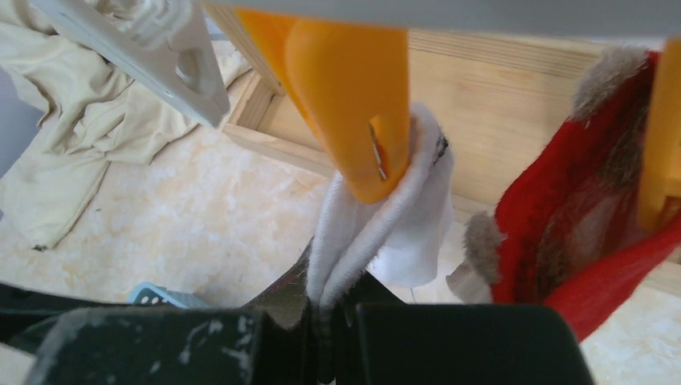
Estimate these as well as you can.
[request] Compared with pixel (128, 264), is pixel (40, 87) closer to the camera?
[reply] no
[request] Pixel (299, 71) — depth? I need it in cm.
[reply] 5.7 centimetres
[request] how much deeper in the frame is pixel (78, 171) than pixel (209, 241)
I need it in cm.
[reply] 8.9 centimetres
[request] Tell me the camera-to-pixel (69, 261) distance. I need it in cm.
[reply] 54.7 centimetres
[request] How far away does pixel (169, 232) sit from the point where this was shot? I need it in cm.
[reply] 51.7 centimetres
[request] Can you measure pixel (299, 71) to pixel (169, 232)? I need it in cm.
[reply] 52.8 centimetres
